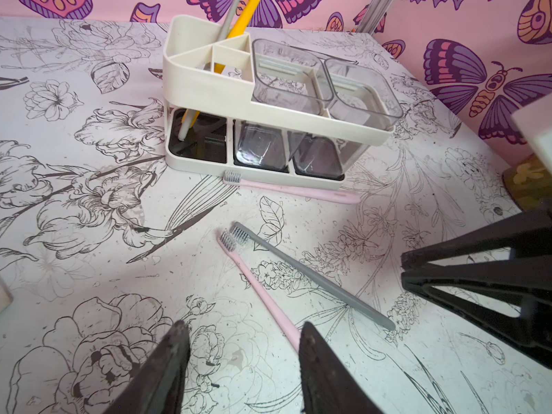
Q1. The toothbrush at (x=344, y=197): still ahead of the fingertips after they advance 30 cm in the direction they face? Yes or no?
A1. No

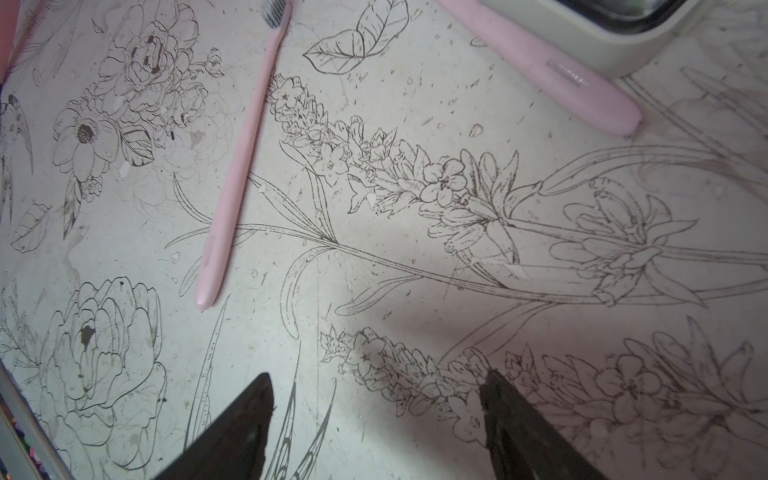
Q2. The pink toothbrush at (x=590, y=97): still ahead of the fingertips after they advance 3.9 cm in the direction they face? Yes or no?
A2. Yes

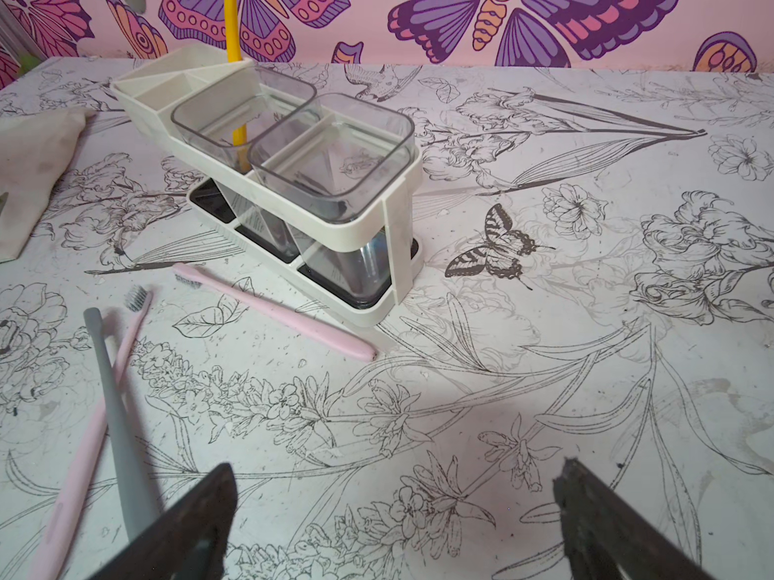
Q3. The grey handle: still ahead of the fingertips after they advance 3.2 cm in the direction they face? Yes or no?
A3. Yes

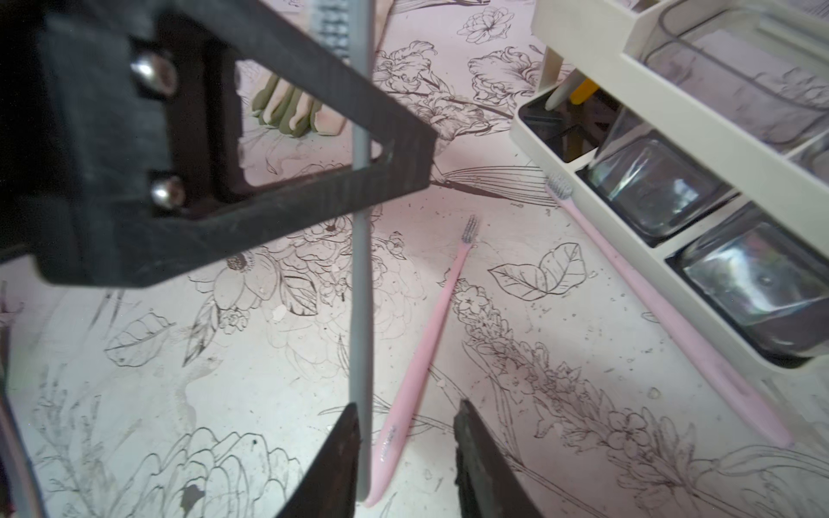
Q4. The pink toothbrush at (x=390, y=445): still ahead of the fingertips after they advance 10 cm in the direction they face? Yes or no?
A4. No

